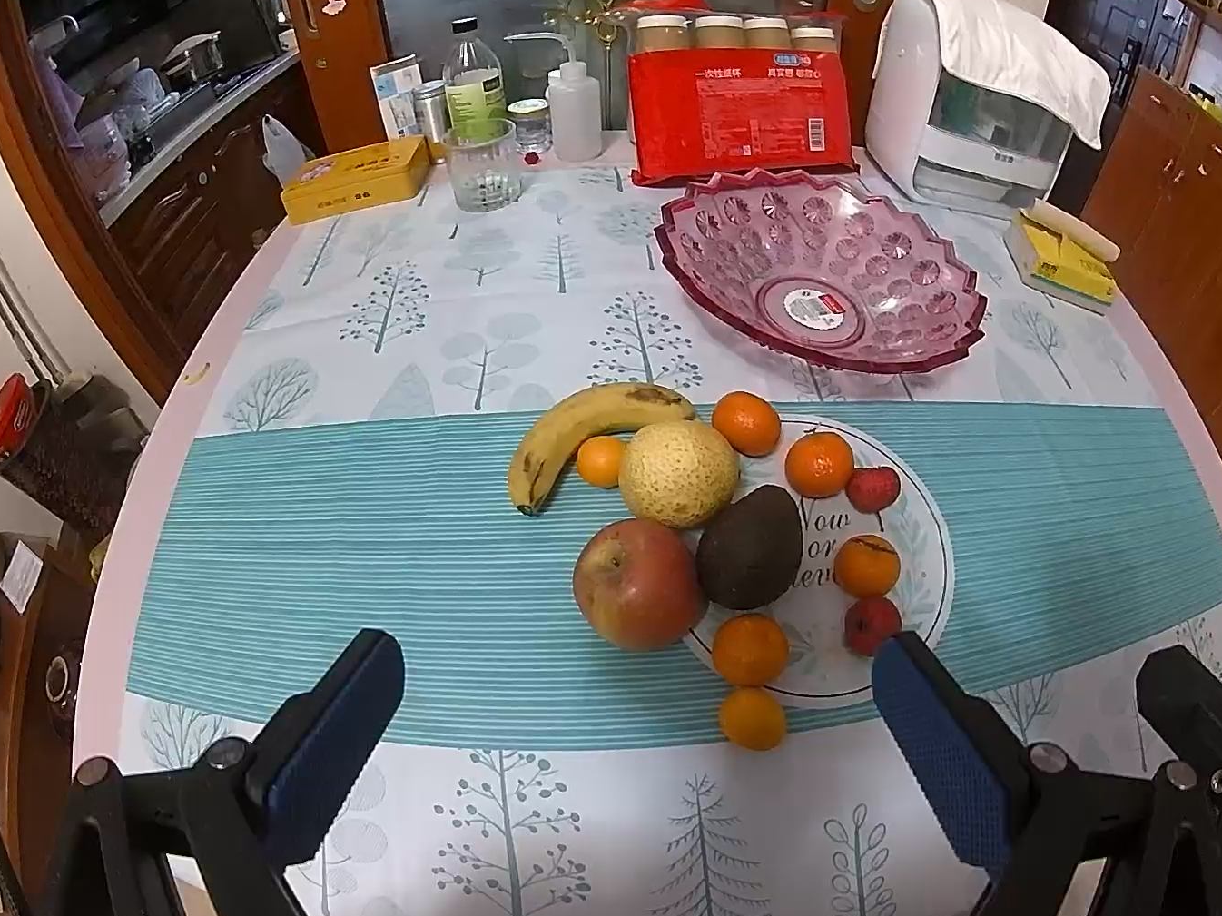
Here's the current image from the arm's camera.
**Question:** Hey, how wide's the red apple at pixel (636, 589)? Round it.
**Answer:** 6 cm

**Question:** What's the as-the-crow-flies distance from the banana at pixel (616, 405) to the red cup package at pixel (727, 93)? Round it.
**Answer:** 41 cm

